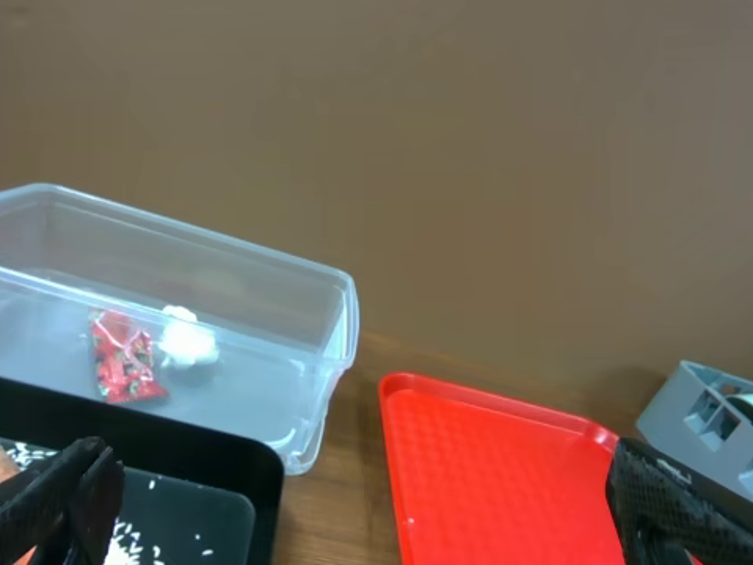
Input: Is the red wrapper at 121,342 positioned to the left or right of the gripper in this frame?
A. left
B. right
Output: A
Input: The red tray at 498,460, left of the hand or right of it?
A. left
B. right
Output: B
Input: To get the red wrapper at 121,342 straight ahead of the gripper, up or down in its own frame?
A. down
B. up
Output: A
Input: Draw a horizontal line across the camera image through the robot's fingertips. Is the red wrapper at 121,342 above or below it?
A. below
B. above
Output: B
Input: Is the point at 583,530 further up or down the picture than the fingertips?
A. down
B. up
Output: A
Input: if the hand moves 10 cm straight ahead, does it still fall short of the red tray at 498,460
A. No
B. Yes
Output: B
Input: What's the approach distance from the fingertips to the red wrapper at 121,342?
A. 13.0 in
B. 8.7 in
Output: B
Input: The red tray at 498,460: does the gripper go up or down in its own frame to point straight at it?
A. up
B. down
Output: B
